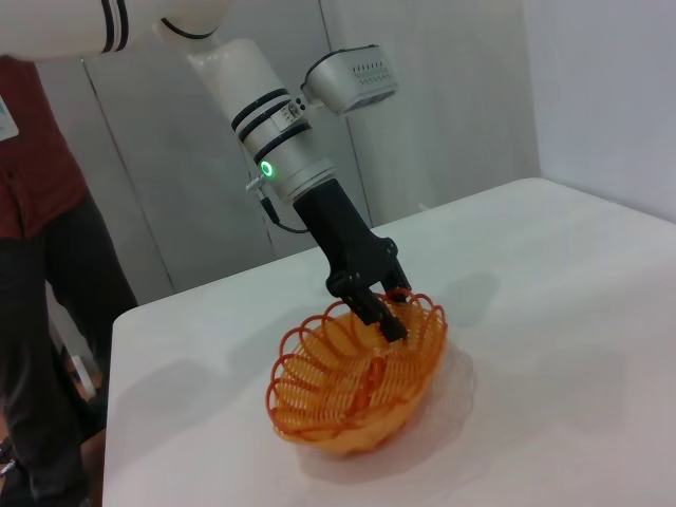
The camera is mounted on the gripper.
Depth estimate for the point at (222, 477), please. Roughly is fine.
The point at (222, 477) sits about 47 centimetres away.
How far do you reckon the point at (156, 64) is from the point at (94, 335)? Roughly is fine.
Looks like 87 centimetres.
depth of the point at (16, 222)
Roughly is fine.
Close to 125 centimetres.
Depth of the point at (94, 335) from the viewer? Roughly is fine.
Roughly 151 centimetres.
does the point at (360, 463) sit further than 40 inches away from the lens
no
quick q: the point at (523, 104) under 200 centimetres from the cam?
yes
